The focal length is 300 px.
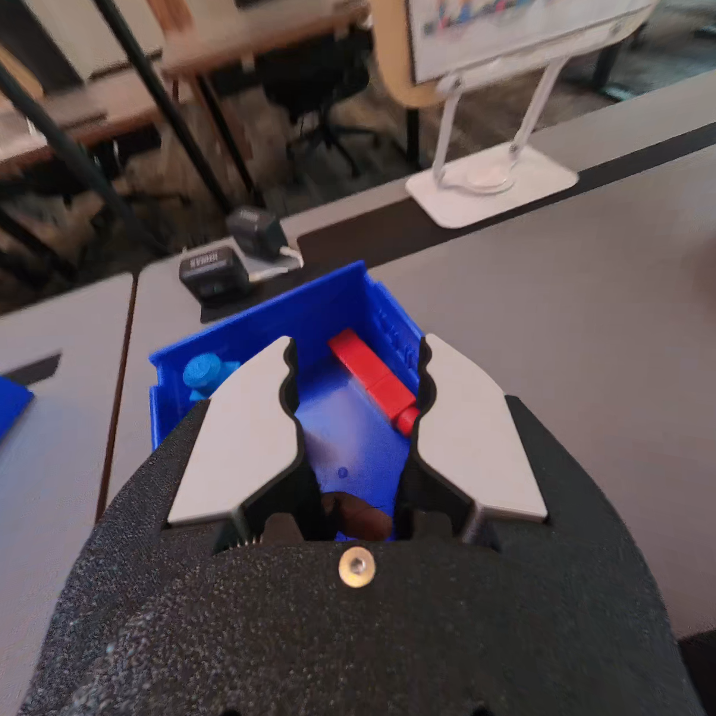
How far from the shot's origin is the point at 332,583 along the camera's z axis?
0.048 metres

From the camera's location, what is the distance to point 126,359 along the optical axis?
1.335 feet

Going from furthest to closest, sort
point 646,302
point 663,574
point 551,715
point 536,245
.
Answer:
point 536,245 > point 646,302 > point 663,574 > point 551,715

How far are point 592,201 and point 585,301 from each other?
196 mm

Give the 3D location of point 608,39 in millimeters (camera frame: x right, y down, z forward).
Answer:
(286, -362, 342)

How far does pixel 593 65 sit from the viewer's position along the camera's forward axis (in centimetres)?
215.1

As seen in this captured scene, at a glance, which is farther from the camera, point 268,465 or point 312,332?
point 312,332

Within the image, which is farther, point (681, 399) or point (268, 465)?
point (681, 399)

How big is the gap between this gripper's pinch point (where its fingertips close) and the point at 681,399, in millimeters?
321

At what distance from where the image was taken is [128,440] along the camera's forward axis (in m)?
0.338

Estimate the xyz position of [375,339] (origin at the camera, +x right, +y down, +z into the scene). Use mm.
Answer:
(20, -20, 333)

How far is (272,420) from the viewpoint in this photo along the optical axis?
8.3 centimetres

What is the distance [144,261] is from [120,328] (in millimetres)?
1715

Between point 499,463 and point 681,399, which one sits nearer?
point 499,463

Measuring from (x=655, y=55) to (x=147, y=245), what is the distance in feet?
11.369

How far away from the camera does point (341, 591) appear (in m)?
0.047

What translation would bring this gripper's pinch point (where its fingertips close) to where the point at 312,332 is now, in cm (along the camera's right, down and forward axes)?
(-4.9, -1.9, 17.7)

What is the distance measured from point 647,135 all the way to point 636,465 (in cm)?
56.2

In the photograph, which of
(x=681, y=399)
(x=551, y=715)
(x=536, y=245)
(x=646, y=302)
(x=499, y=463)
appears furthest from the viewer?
(x=536, y=245)

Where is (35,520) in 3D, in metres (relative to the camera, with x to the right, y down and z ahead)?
(-0.325, 0.164, 0.303)

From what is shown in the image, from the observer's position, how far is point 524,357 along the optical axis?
31.7 centimetres

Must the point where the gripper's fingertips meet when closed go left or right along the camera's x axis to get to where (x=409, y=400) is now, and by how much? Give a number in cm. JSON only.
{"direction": "right", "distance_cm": 4.7}

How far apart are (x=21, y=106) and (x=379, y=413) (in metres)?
0.557

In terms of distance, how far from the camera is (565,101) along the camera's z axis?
1.970 m

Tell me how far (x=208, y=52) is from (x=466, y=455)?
165.0 cm

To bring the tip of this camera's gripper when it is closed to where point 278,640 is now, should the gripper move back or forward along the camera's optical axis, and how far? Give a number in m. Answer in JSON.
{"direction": "back", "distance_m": 0.102}

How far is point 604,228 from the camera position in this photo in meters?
0.396
